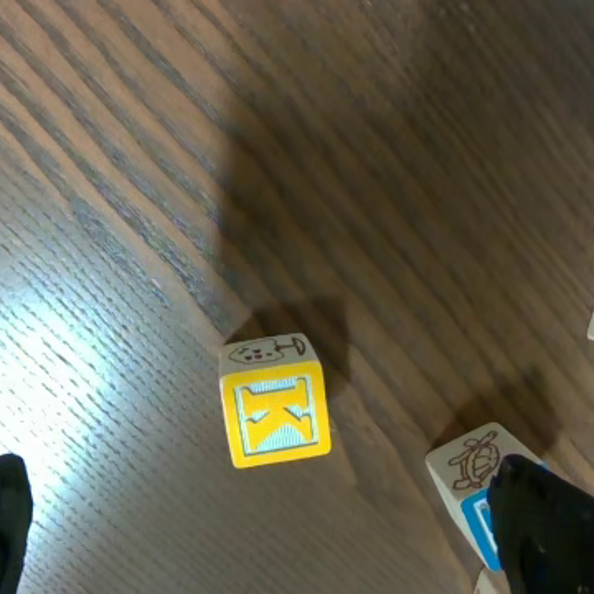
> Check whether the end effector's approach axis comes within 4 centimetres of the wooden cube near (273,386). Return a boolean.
True
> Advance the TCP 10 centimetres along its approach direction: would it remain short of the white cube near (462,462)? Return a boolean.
False
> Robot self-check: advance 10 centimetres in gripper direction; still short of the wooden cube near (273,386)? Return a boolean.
False
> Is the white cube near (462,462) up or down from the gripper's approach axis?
Down
